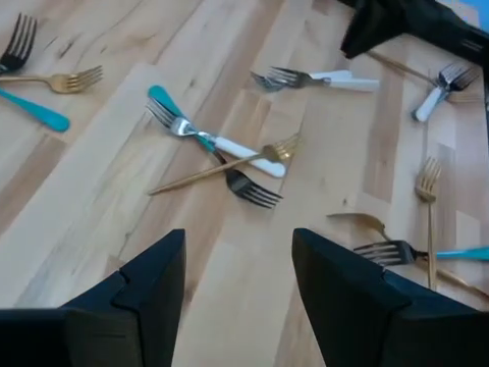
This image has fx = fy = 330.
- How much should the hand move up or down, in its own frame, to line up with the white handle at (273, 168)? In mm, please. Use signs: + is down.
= +53
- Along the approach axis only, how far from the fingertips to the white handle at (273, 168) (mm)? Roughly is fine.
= 262
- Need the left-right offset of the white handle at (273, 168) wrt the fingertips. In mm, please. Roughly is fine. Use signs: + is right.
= +61
